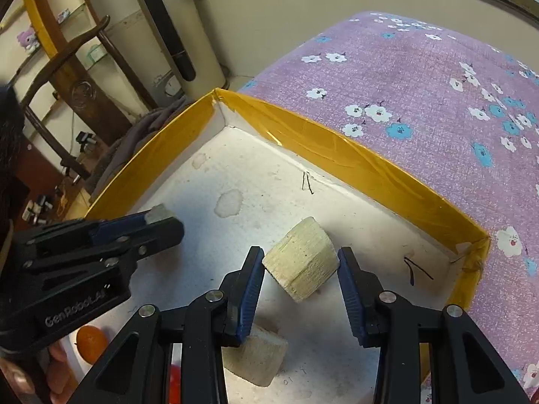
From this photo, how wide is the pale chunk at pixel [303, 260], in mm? about 31 mm
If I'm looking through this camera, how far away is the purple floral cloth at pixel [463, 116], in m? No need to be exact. about 0.18 m
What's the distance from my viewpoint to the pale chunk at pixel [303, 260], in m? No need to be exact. about 0.10 m
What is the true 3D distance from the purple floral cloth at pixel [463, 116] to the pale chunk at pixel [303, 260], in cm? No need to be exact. about 21 cm
